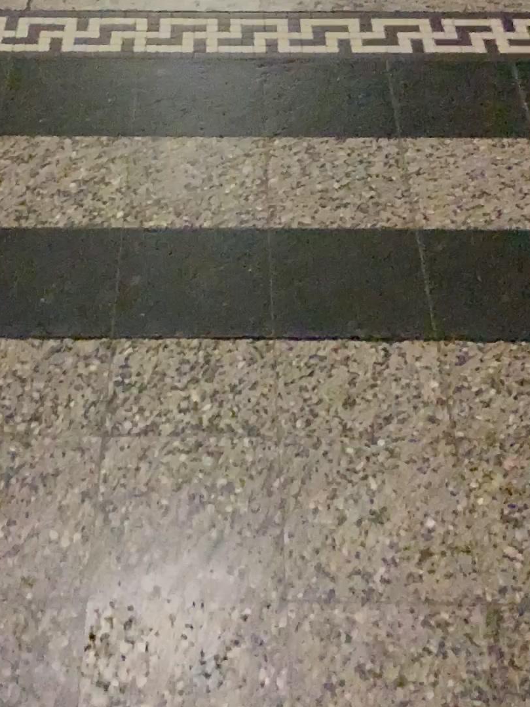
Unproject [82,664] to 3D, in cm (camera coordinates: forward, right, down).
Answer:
(102, -18, 30)

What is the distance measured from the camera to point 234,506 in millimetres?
1139

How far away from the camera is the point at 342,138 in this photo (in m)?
1.56

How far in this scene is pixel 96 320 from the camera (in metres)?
1.30

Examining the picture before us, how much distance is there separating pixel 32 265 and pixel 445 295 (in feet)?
1.77

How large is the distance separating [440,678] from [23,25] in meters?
1.25

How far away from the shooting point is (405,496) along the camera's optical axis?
1155 millimetres

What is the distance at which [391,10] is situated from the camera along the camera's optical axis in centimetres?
179

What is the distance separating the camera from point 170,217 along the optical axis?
1.43m

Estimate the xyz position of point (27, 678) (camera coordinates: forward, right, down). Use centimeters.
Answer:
(101, -23, 31)

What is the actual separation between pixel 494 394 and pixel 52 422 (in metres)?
0.52

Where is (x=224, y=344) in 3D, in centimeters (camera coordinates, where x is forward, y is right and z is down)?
(128, -5, -1)

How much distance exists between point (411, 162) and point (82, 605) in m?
0.81

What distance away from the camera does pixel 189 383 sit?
1245mm

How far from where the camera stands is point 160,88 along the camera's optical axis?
162 centimetres

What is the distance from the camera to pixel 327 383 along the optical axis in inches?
49.3
